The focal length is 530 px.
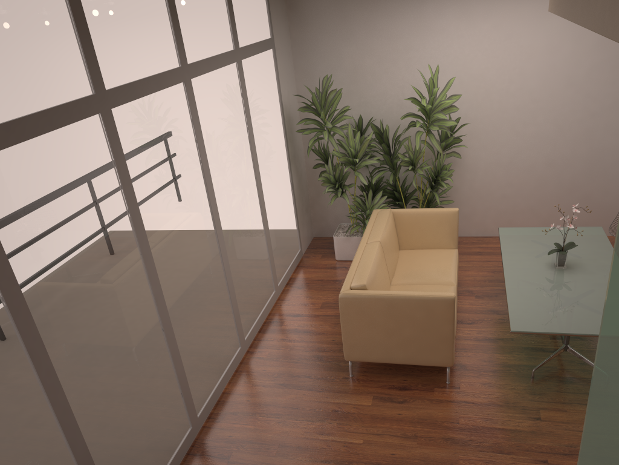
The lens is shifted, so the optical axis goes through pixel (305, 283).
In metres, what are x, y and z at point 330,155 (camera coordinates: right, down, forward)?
(0.31, -1.58, 6.52)

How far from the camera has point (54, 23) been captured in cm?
256

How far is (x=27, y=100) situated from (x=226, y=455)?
8.52 feet

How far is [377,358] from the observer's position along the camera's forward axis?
428cm

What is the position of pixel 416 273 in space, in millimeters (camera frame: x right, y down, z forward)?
(1045, -98, 5012)

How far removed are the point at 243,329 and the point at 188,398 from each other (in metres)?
1.09

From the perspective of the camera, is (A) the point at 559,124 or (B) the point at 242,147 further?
(A) the point at 559,124

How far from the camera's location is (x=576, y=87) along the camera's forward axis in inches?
217

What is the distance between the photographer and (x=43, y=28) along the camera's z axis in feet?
8.18

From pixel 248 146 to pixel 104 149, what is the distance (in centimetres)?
211

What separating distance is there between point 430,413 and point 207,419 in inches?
67.6

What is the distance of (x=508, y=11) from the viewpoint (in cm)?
533

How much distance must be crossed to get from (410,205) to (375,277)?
2551mm

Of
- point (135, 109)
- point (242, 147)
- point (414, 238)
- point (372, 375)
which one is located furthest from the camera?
point (414, 238)

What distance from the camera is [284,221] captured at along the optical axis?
5916 millimetres

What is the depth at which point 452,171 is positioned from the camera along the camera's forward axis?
18.7ft

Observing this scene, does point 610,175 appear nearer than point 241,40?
No

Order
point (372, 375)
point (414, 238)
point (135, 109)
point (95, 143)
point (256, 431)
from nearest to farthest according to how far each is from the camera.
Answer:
1. point (95, 143)
2. point (135, 109)
3. point (256, 431)
4. point (372, 375)
5. point (414, 238)

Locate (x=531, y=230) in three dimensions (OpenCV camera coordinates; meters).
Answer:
(2.20, -0.52, 5.20)

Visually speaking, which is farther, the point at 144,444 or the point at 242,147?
the point at 242,147

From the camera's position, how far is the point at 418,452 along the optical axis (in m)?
3.65

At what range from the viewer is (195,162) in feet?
12.9

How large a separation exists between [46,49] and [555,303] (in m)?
3.68
